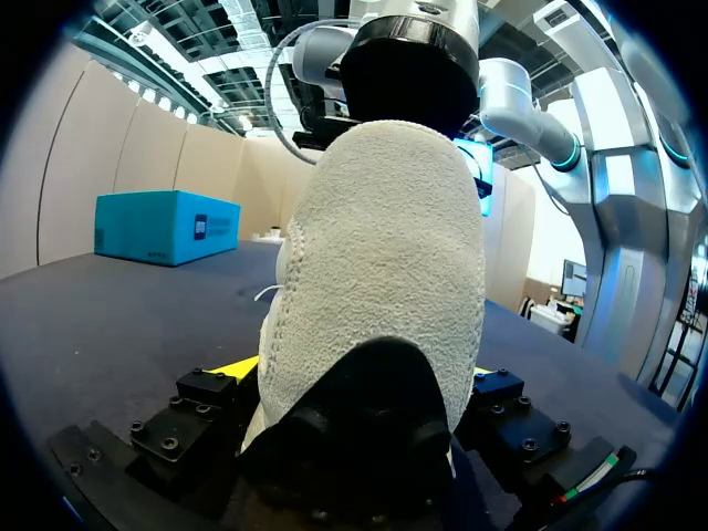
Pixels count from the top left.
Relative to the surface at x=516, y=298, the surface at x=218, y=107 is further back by 4.0 ft.
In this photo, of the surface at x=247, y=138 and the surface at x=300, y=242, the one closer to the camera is the surface at x=300, y=242.
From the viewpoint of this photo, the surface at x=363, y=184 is 0.2 ft away.
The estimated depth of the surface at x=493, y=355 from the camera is 0.6 ft.
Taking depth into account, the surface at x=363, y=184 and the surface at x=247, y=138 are 9.8 ft apart.
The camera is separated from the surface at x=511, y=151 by 9.4 ft.
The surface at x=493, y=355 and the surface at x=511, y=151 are 13.9 ft apart.
